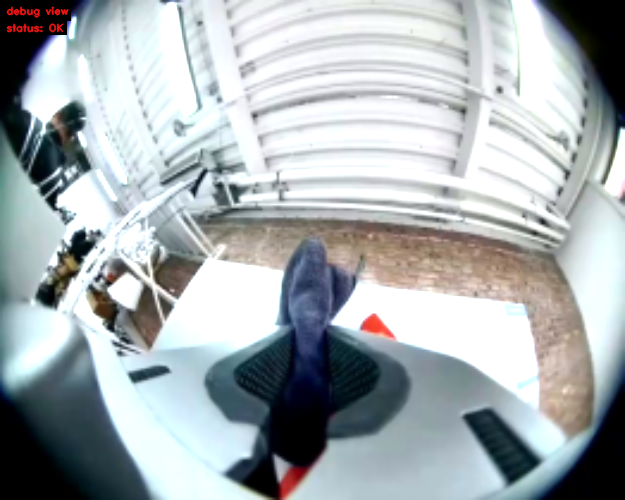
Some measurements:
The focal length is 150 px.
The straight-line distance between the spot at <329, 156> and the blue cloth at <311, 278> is 57.7 inches.
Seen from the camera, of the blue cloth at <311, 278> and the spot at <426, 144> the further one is the spot at <426, 144>.
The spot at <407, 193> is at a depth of 36.5 inches.
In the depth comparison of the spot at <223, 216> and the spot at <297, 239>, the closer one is the spot at <297, 239>.
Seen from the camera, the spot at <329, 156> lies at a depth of 48.5 inches.
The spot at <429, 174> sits 30.5 inches from the camera.
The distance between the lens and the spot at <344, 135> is 41.4 inches.
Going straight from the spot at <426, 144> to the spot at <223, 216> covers 89.9 inches.
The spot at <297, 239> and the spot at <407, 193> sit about 36.0 inches from each other.
